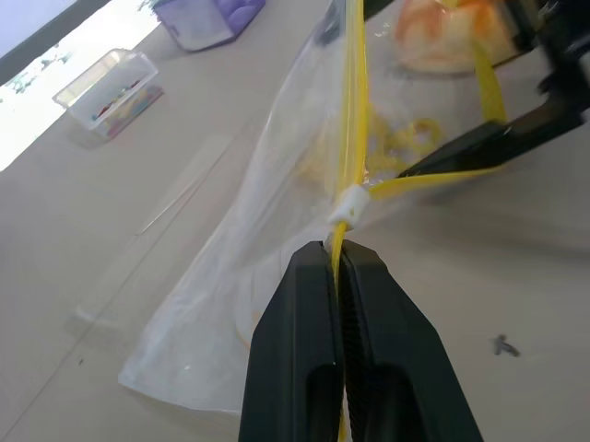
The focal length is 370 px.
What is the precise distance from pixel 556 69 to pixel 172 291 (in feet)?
0.69

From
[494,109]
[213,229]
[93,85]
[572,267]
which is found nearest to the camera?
[572,267]

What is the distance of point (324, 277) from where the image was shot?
2.94 inches

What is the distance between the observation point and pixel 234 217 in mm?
224

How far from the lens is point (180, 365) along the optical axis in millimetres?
179

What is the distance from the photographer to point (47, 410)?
20.1 cm

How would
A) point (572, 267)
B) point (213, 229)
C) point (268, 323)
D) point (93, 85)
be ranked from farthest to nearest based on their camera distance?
point (93, 85) > point (213, 229) > point (572, 267) > point (268, 323)

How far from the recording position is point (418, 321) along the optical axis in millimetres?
66

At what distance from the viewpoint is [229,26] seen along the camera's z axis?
15.40 inches

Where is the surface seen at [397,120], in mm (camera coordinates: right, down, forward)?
(61, -64, 216)

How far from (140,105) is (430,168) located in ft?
1.14

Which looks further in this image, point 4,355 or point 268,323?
point 4,355

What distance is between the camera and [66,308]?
0.25 metres

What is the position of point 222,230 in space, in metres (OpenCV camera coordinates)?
(-0.045, 0.003, 0.223)

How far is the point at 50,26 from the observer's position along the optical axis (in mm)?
595

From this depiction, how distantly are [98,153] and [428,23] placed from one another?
341mm

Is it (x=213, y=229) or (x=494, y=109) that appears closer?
(x=494, y=109)

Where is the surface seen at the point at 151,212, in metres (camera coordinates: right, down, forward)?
(-0.109, -0.011, 0.272)

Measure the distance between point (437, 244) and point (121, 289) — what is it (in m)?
0.20

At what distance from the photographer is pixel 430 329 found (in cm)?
6.5

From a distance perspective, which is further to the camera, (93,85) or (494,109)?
(93,85)

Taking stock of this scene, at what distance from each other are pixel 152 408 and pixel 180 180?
0.17 metres

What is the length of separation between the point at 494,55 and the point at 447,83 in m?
0.03
